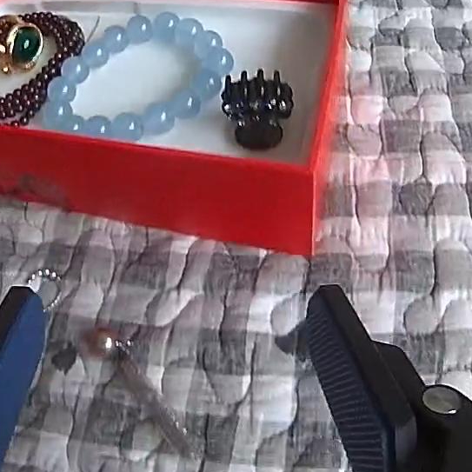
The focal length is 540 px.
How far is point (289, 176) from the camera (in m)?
0.150
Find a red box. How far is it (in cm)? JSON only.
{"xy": [245, 198], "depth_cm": 16.9}
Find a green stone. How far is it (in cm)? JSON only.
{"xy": [28, 42], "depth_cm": 22.6}
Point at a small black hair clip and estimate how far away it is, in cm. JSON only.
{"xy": [260, 101], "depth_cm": 17.4}
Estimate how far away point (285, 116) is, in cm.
17.7
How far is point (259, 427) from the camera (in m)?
0.158
